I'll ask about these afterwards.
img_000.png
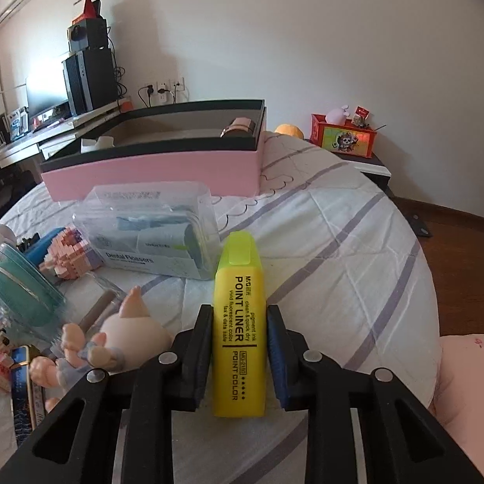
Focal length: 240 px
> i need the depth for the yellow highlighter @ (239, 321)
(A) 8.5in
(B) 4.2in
B
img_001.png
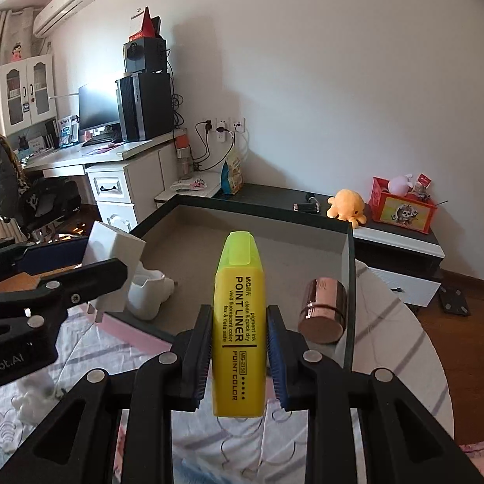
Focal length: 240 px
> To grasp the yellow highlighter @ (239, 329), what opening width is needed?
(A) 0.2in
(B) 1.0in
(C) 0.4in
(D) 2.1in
B
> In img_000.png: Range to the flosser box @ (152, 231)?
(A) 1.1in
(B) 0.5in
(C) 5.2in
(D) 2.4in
C
